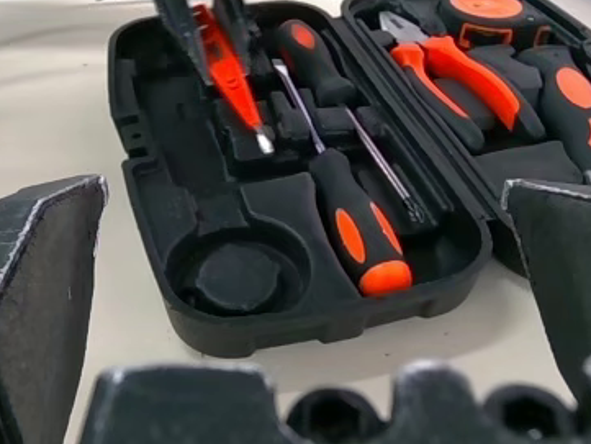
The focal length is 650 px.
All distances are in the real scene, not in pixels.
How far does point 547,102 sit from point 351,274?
0.163 meters

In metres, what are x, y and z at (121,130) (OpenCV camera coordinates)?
(-0.083, -0.044, 0.306)

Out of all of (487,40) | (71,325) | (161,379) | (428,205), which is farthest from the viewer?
(487,40)

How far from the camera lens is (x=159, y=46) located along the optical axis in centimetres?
39.1

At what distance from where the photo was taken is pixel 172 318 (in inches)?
9.70

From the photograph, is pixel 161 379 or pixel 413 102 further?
pixel 413 102

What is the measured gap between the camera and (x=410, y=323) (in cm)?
27.4

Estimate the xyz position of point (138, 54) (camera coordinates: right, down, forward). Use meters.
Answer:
(-0.094, -0.101, 0.382)

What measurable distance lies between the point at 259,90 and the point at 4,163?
14.0 centimetres

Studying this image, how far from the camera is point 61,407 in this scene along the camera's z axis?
7.7 centimetres

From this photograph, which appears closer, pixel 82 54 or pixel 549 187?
pixel 549 187

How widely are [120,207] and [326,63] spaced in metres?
0.141

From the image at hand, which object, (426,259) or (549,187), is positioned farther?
(426,259)

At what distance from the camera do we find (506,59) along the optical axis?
0.377 metres

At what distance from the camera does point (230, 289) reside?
0.258 meters

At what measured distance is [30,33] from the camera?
0.427 metres

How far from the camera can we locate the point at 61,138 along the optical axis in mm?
346

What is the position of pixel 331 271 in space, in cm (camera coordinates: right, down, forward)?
(1.4, 1.9, 26.0)

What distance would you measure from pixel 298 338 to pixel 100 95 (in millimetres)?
212

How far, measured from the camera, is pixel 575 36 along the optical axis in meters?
0.400

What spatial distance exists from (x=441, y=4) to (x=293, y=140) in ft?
0.577

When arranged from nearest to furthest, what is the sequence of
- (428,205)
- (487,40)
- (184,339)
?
(184,339) < (428,205) < (487,40)
